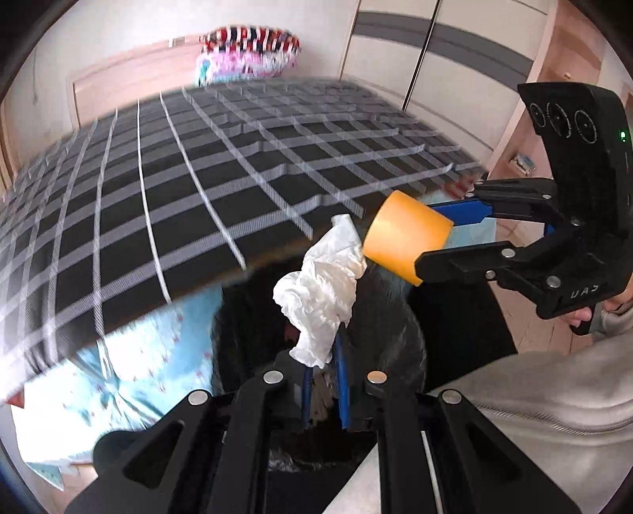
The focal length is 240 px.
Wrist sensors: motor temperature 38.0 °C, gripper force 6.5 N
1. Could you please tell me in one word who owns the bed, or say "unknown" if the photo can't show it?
Unknown
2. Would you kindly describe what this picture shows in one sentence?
A gripper holds a crumpled white tissue above a bin with a dark liner beside a bed with a checked cover, while another gripper holds an orange cylindrical object nearby.
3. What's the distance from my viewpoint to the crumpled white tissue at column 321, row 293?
It's about 4.7 inches away.
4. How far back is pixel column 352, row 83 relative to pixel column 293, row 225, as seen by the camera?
Just about 13.9 inches.
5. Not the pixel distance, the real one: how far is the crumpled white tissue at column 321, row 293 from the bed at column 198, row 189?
Around 5.3 inches, point to point.
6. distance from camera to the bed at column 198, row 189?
Roughly 6.7 inches.
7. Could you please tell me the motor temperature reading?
The motor temperature is 38.0 °C.
